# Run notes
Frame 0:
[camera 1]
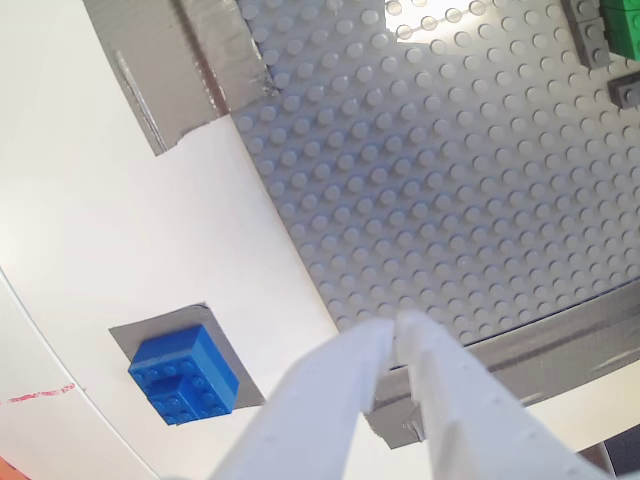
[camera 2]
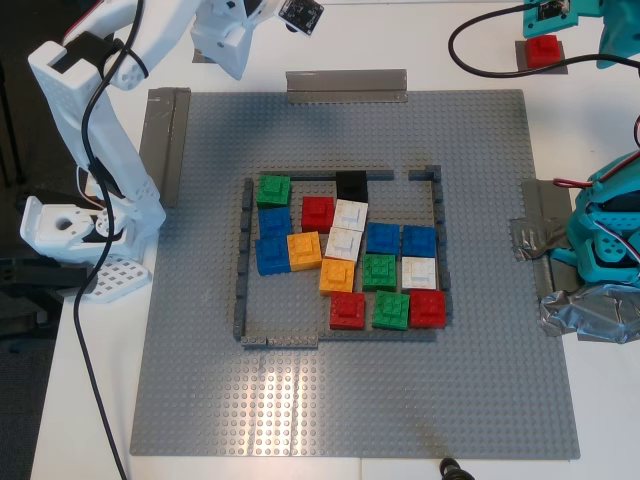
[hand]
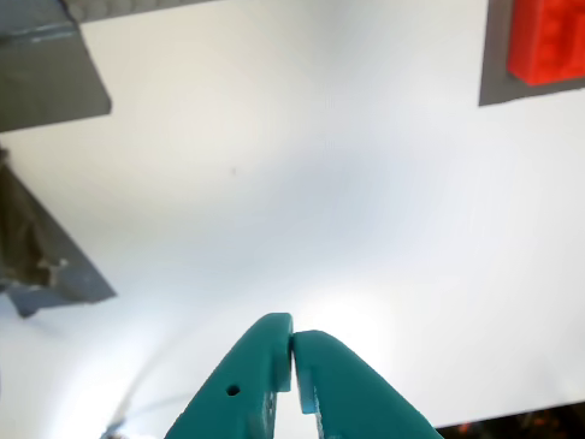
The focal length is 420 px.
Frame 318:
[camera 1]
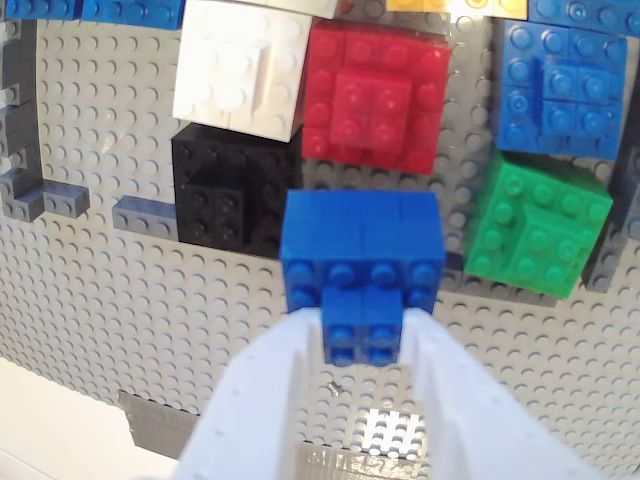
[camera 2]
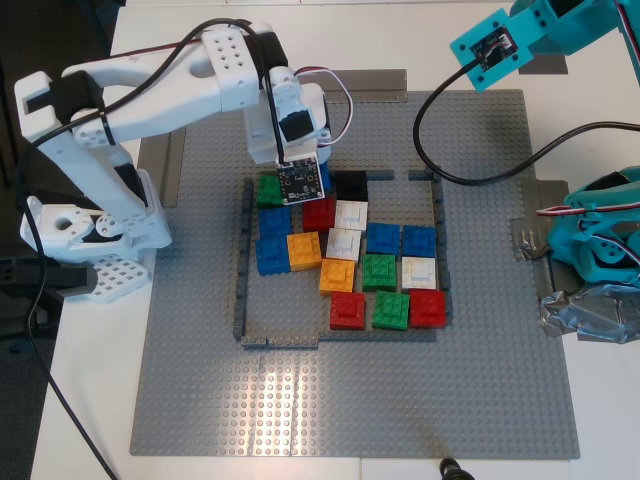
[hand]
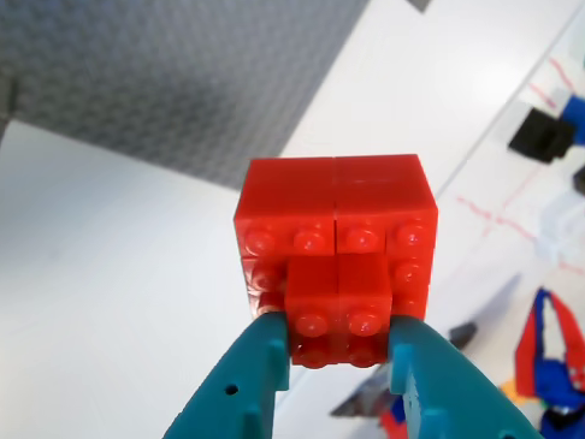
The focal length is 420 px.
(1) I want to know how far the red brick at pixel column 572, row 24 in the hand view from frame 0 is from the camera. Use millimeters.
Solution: 118
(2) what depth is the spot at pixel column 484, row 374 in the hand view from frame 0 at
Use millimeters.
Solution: 260
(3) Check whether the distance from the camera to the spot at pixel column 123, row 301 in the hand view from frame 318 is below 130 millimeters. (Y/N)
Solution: N
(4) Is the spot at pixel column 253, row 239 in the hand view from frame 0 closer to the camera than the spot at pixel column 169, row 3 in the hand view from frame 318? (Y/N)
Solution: N
